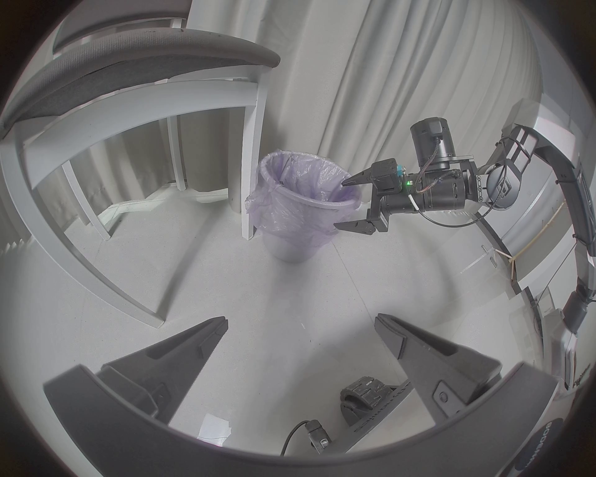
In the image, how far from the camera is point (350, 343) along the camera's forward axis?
1.124 feet

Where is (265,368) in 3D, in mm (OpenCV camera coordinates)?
(-65, 268, 273)

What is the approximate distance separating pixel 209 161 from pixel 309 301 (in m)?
0.527

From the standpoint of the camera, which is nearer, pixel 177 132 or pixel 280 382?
pixel 280 382

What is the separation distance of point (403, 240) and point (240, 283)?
2.373 feet

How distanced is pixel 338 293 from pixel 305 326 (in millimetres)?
134

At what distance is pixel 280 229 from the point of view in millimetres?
307

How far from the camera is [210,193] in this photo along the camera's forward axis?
0.572m

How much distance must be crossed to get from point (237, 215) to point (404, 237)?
0.761m

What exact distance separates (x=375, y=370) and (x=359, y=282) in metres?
0.256

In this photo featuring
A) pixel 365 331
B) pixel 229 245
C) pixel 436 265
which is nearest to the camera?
pixel 365 331

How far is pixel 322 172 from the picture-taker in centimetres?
41.7

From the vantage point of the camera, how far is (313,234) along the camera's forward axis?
32.9 centimetres

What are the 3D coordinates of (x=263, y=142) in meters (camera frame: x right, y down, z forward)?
(-0.096, -0.276, 0.416)

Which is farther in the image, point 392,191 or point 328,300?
point 328,300

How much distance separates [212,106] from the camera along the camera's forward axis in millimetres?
155

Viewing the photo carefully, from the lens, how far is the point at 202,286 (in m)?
0.352

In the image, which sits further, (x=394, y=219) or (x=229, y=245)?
(x=394, y=219)

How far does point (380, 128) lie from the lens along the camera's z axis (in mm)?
398

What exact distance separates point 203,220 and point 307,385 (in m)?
0.538

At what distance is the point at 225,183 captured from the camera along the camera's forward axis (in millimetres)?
550

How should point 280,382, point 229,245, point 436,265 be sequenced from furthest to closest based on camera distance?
point 436,265 → point 229,245 → point 280,382

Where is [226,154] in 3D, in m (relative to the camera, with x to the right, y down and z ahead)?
(-0.233, -0.278, 0.470)
